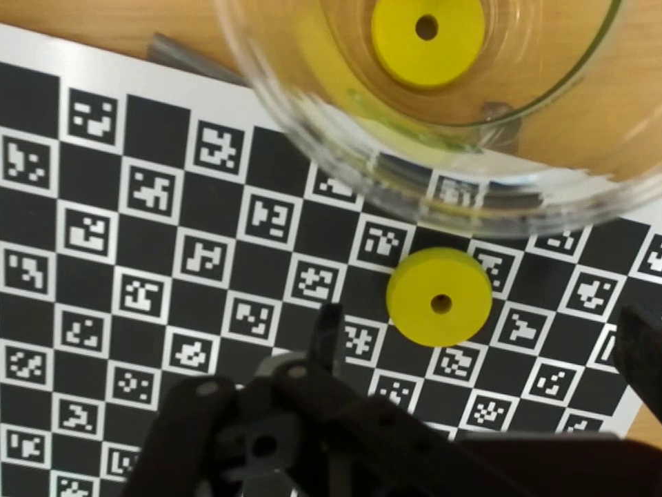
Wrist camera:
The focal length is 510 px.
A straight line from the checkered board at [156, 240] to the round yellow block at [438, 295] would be 10 cm long.
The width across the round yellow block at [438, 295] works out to 4 cm.
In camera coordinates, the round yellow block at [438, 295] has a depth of 18 cm.
